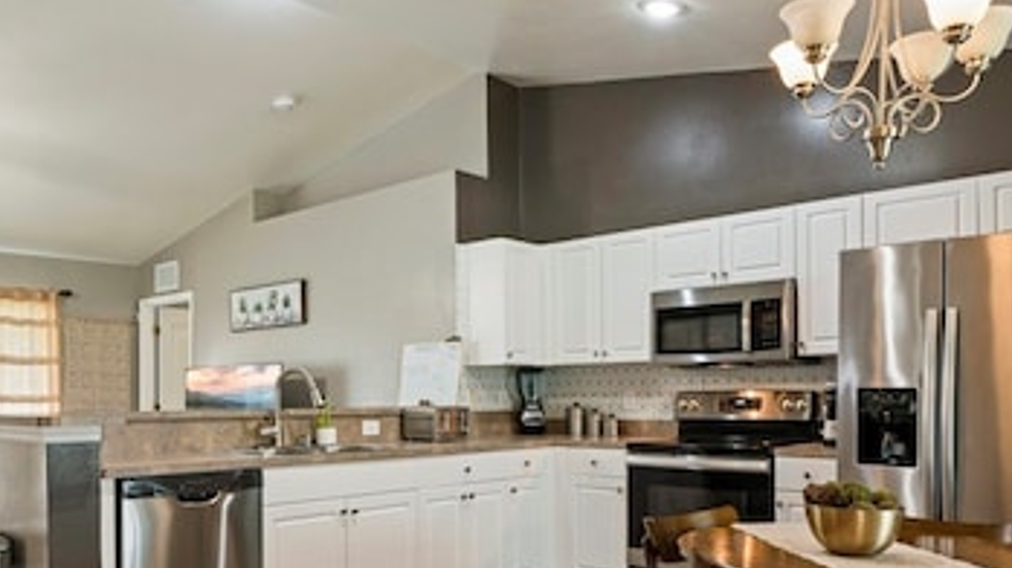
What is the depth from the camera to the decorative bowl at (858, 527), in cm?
223.2
